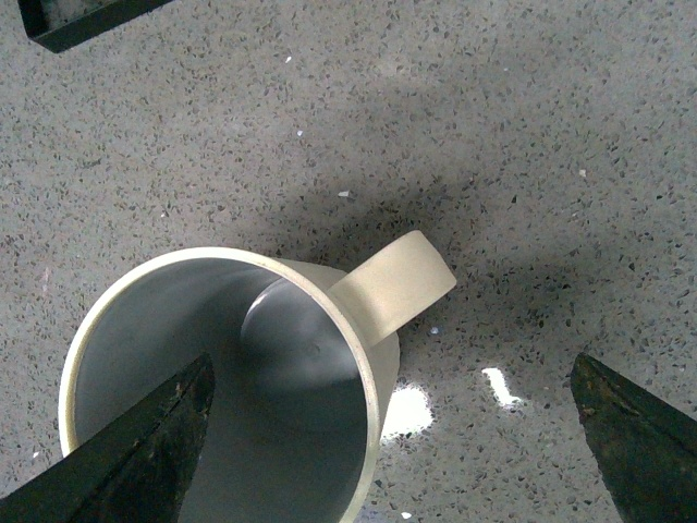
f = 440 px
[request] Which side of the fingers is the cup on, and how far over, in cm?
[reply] From here, 3.1 cm to the left.
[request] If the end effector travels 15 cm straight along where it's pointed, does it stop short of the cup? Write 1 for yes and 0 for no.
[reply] 0
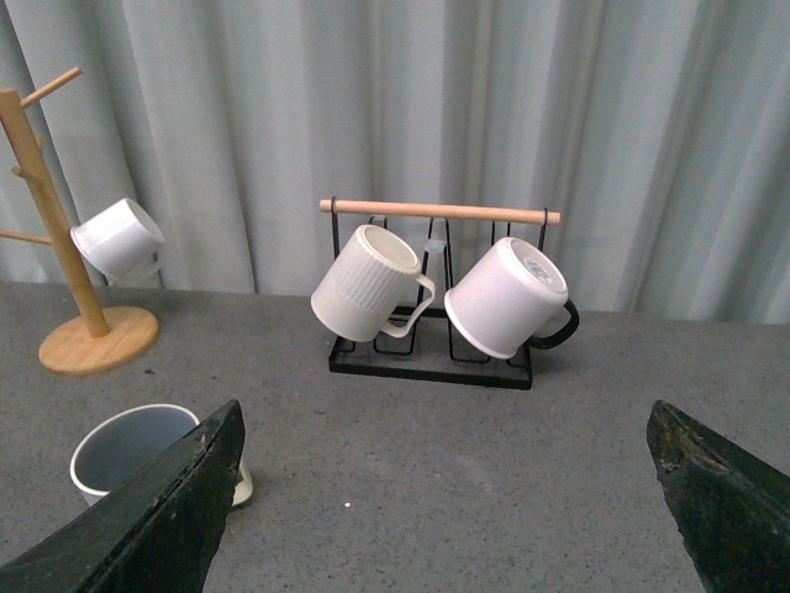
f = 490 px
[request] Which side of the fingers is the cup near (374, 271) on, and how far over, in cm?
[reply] From here, 2.9 cm to the left.
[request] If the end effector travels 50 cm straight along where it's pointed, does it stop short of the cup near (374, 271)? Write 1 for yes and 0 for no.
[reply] 0
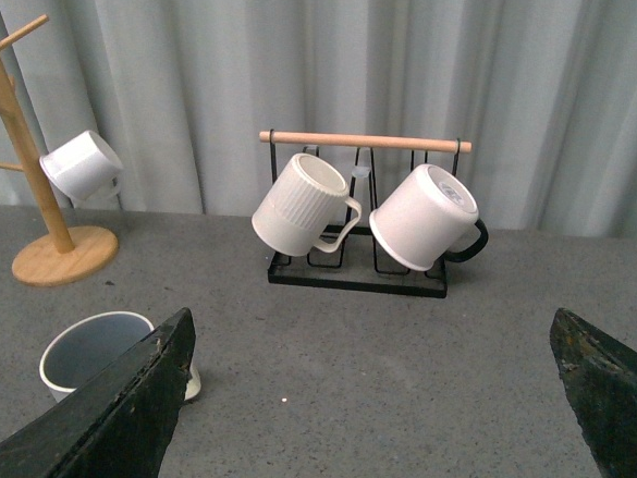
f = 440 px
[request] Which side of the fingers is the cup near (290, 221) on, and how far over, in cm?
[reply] From here, 5.2 cm to the left.
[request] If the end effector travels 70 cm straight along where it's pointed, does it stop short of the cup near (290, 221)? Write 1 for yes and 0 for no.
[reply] 0
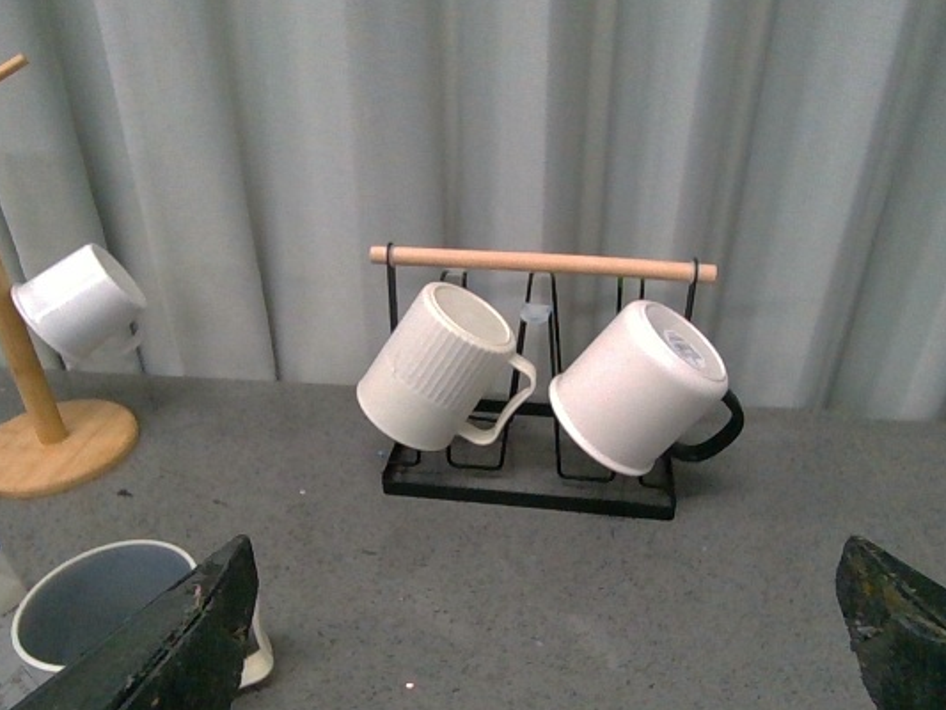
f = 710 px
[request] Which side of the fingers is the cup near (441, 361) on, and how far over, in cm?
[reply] From here, 3.2 cm to the left.
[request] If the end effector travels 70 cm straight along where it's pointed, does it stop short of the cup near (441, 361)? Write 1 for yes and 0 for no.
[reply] 0
